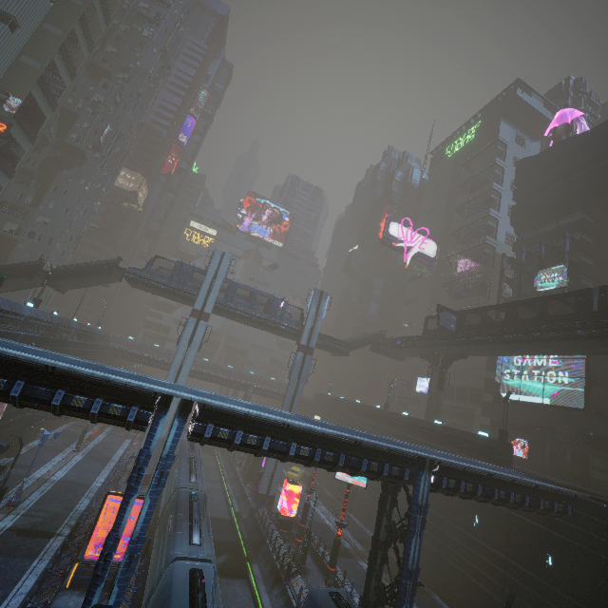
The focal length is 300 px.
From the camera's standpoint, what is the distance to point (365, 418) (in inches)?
1809

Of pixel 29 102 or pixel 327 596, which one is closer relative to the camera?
pixel 327 596

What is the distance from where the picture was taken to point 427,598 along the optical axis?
1013 inches

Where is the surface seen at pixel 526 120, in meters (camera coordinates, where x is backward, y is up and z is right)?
(-64.56, 39.04, 47.31)

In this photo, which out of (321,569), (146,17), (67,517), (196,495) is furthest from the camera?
(146,17)

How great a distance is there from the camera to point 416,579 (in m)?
15.5

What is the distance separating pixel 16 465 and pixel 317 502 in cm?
3370

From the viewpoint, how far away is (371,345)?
1989 inches

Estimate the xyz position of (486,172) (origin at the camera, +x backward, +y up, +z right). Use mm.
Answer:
(-62438, 27024, 37560)

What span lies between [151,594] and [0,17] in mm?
60121

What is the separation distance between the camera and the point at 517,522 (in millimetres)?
23016

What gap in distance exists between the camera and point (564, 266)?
35219mm

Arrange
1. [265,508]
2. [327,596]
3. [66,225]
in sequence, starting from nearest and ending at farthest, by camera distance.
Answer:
1. [327,596]
2. [265,508]
3. [66,225]

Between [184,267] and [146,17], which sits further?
[146,17]

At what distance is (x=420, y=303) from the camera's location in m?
66.7

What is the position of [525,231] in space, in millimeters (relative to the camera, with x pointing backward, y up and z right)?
(-44969, 10750, 32813)

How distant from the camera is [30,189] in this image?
5278 cm

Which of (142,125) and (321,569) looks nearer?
(321,569)

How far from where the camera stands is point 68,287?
120ft

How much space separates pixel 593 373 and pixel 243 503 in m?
40.8

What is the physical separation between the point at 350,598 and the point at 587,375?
30285 millimetres

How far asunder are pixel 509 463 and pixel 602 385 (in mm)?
14961

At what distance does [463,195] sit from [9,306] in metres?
75.1
